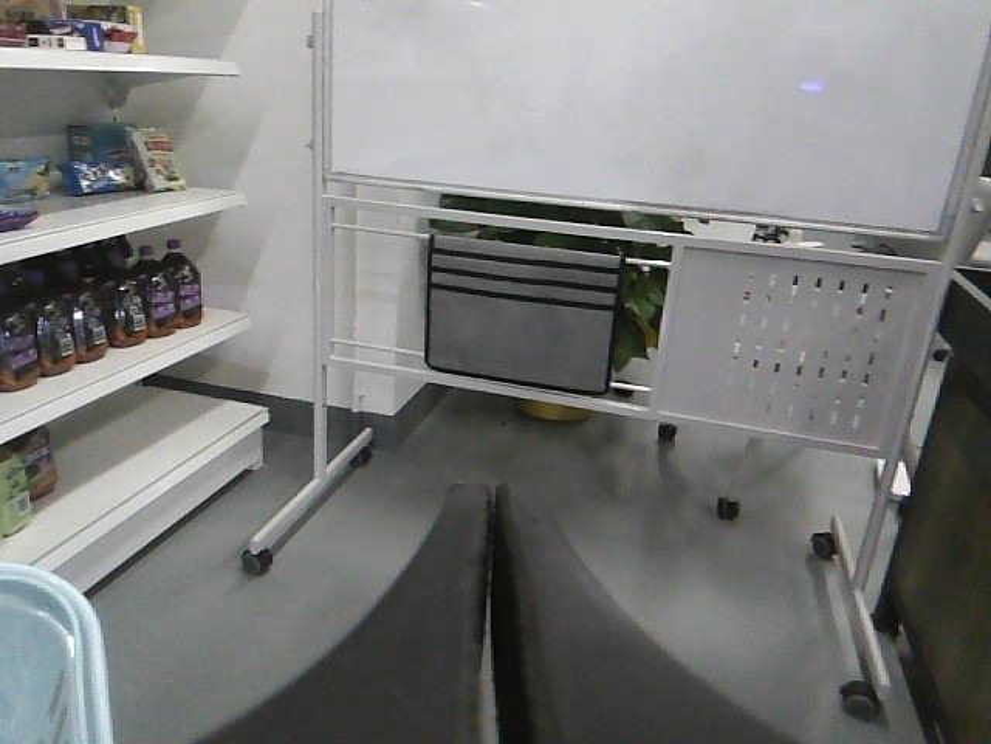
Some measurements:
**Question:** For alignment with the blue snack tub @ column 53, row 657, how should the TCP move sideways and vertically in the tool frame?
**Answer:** left by 7.8 inches, down by 7.3 inches

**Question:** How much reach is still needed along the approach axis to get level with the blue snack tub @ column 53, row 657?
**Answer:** around 7.0 inches

